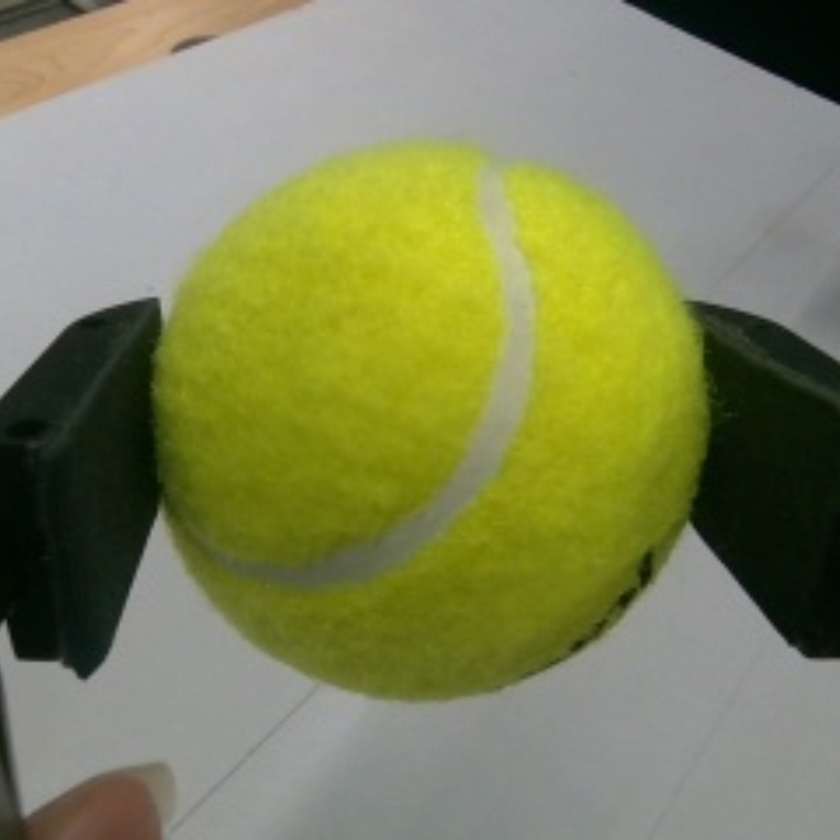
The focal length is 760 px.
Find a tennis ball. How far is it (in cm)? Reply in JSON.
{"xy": [432, 390], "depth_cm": 7.7}
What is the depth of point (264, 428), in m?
0.083
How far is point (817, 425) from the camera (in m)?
0.080
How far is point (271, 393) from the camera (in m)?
0.082
